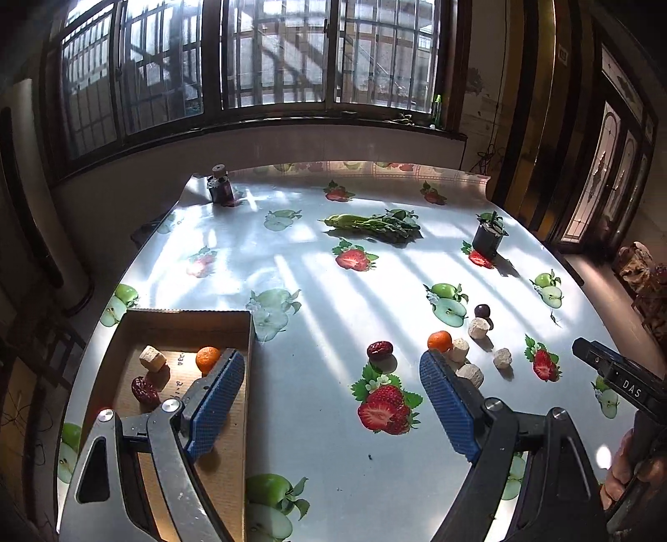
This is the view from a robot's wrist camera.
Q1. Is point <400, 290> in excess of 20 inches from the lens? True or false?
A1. false

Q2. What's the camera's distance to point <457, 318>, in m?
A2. approx. 0.344 meters

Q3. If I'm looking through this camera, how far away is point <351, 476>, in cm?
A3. approx. 19.3 centimeters

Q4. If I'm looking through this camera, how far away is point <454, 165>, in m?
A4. approx. 1.262 meters

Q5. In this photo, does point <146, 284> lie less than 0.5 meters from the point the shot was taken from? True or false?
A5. true

